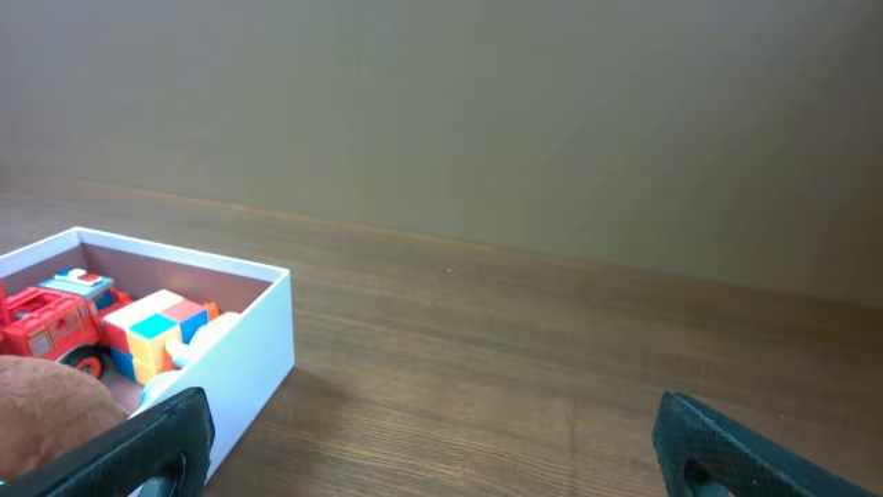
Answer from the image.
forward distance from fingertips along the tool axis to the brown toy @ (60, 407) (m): 0.10
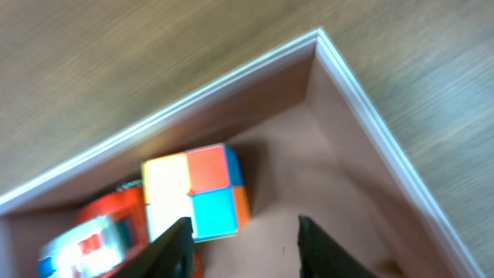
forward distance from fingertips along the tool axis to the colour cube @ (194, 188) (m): 0.05
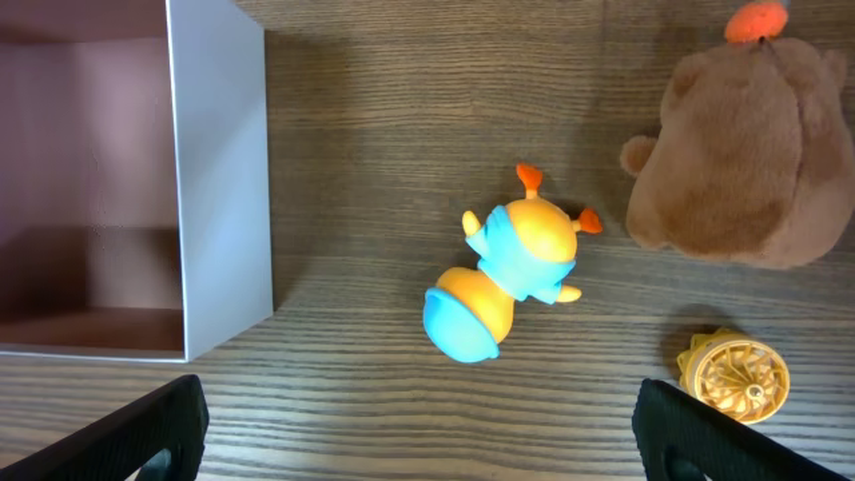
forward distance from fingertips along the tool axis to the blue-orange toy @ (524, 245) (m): 0.13
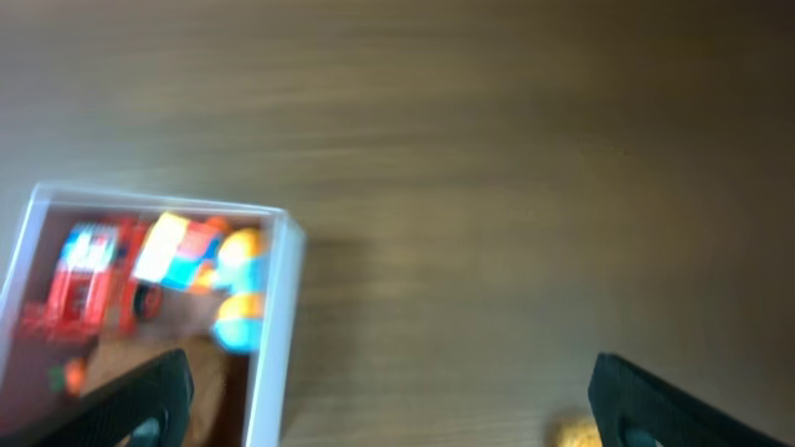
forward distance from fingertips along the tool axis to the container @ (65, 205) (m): 0.24
